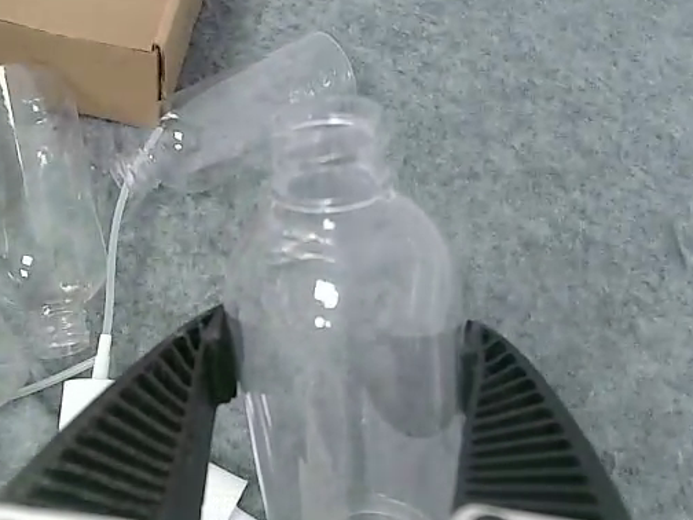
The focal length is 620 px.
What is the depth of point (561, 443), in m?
0.092
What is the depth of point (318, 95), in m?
0.311
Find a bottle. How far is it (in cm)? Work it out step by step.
Pixel: (39, 222)
Edges: (17, 65), (59, 357)
Span in pixels = √((59 - 17)² + (357 - 65)²) = 295 px
Physical span ≈ 11.4 cm
Depth = focal length · physical span / span in pixels = 620 · 11.4 / 295 = 24.0 cm
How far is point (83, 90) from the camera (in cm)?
25.9
